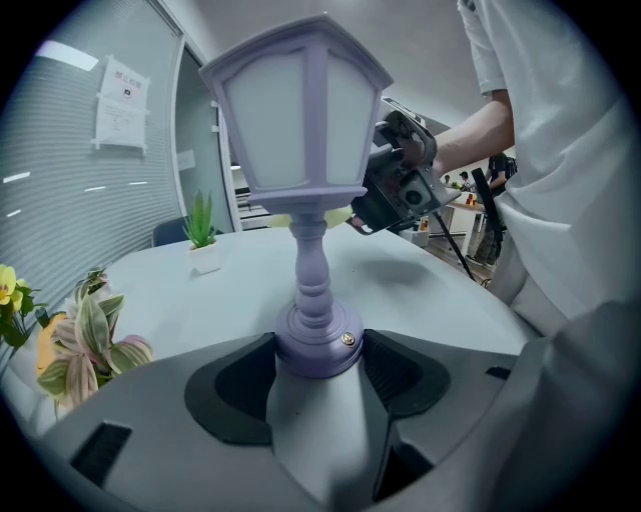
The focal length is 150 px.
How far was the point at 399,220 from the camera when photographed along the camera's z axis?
0.167m

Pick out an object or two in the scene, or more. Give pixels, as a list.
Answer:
- shade [300, 109]

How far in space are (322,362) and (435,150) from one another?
0.215 meters

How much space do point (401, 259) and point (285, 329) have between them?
8.46 inches

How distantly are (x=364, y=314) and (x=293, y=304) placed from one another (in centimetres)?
6.9

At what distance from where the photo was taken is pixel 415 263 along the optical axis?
22.1 cm

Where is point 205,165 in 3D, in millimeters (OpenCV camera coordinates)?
(-1353, -1096, 1377)

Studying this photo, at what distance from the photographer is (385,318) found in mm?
133

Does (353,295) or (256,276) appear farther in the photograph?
(256,276)

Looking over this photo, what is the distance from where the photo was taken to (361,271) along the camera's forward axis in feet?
0.690

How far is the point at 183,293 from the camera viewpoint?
0.571 ft

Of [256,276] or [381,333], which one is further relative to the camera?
[256,276]

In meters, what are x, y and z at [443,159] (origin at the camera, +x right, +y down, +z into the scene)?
(0.160, -0.128, 0.143)

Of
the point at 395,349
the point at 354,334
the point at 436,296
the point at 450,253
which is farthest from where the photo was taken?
the point at 450,253

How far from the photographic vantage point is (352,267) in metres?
0.221

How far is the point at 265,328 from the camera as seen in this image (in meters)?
0.129

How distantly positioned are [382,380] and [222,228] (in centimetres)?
214.6

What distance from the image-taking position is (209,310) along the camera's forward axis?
0.148m
